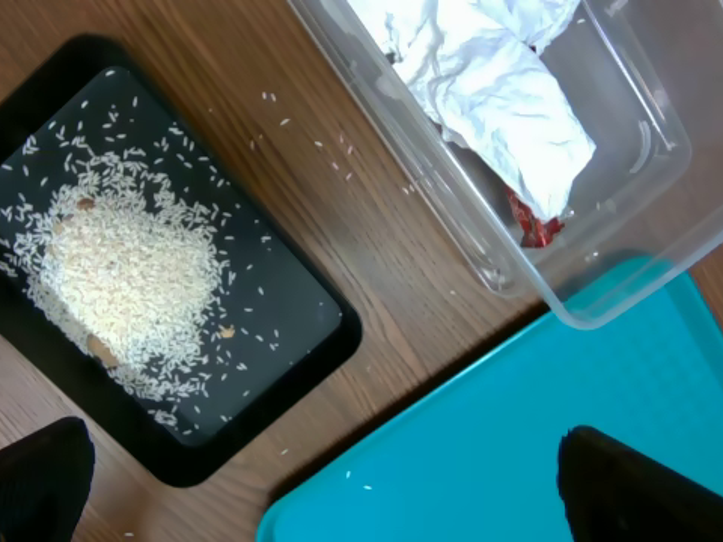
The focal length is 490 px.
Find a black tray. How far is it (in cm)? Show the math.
Position in the image: (302, 307)
Edges: (32, 360), (231, 178)
Apparent span = sqrt((231 - 32)^2 + (360 - 178)^2) = 270 px
Real span ≈ 18.7 cm
Depth = focal length * real span / apparent span = 490 * 18.7 / 270 = 33.9 cm
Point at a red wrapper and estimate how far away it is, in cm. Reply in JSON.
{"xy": [539, 231], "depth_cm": 33.1}
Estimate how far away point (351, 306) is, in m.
0.376
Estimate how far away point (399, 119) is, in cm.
34.3
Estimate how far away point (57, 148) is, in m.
0.337
